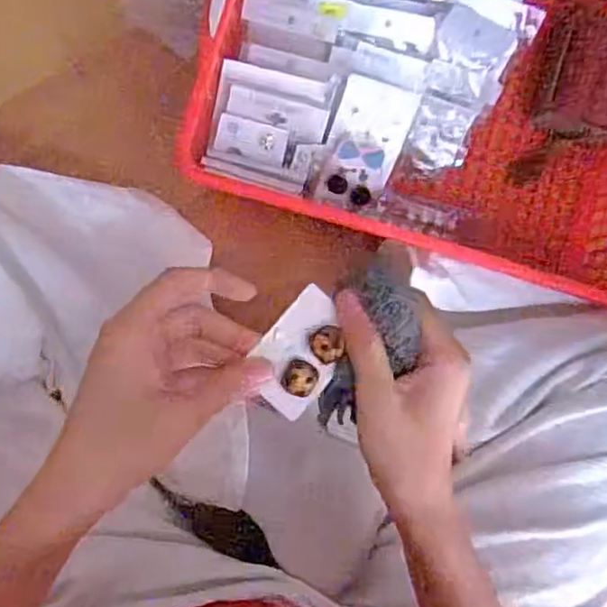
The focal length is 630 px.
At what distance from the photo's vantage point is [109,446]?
0.993 feet

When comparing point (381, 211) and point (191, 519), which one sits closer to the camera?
point (191, 519)

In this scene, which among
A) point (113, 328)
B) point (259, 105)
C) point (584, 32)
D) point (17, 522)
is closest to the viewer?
point (17, 522)

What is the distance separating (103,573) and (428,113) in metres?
0.460

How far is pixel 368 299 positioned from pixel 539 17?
1.250 ft

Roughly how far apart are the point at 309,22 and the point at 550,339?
12.54 inches

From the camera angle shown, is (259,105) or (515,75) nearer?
(259,105)

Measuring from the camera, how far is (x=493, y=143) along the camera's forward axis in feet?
2.035

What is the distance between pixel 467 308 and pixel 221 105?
267mm

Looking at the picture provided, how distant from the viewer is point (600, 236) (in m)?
0.590

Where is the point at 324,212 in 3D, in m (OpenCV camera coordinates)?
(0.017, -0.077, 0.538)

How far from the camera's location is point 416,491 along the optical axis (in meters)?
0.342

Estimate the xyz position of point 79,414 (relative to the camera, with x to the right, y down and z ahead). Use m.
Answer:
(-0.108, 0.054, 0.298)

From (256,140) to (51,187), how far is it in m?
0.171

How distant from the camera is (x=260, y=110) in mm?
529

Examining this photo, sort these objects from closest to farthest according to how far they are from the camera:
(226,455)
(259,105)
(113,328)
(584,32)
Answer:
(113,328) → (226,455) → (259,105) → (584,32)

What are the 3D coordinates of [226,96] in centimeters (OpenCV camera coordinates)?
(-6.4, -17.1, 52.0)

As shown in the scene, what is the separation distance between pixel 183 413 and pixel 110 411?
3.7cm

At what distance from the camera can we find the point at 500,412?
0.499 m

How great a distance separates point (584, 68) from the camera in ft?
1.957

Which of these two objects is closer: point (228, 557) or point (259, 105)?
point (228, 557)

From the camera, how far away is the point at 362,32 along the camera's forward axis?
0.553m

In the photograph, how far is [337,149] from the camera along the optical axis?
0.544m
